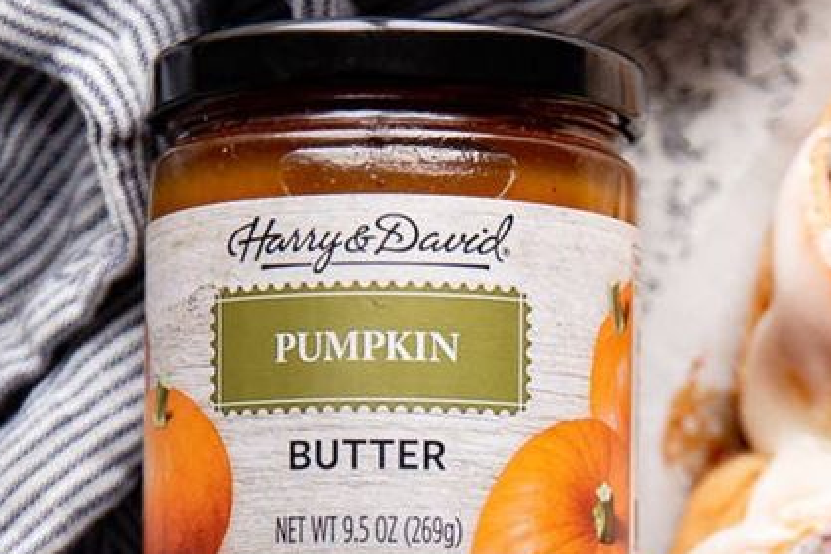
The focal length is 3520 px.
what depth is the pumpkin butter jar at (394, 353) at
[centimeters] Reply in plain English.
The distance between the lens and the pumpkin butter jar at (394, 353) is 49.0 cm.

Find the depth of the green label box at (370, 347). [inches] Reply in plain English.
Along the camera's viewing axis, the green label box at (370, 347) is 19.3 in out.

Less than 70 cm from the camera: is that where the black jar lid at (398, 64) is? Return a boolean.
true

